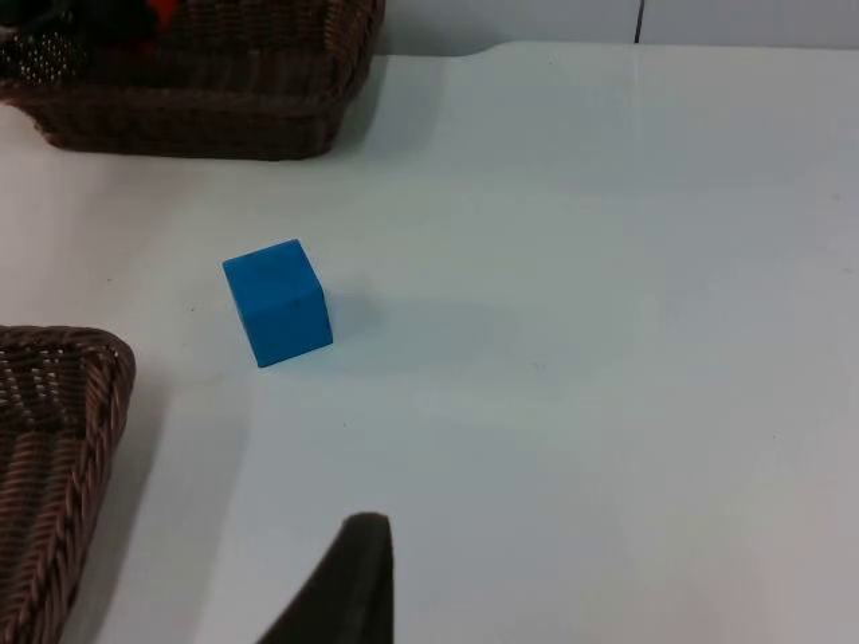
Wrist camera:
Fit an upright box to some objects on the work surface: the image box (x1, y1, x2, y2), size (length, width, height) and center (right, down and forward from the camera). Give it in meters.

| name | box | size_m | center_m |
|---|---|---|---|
| blue cube | [223, 240, 333, 368] | [0.050, 0.048, 0.049] | [-0.092, -0.009, 0.502] |

